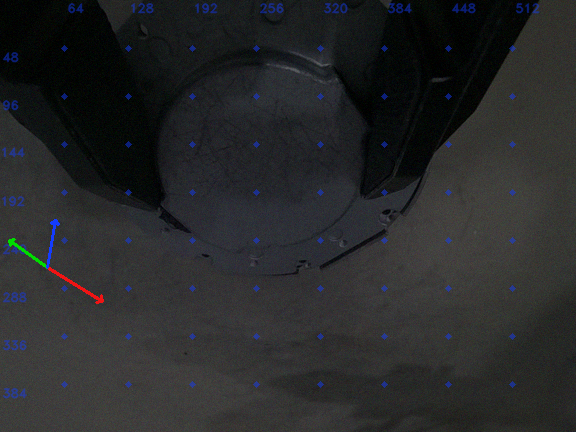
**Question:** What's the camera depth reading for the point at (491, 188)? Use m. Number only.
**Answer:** 0.140

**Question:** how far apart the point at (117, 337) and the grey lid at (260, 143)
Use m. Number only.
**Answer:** 0.137

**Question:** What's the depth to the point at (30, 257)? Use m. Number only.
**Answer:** 0.140

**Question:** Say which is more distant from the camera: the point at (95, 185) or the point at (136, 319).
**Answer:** point at (136, 319)

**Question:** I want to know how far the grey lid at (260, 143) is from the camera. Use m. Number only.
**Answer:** 0.091

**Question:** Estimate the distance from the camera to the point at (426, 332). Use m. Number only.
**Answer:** 0.194

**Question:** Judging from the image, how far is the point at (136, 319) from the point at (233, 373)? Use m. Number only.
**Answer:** 0.065

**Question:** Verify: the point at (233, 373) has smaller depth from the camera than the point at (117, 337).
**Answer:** no

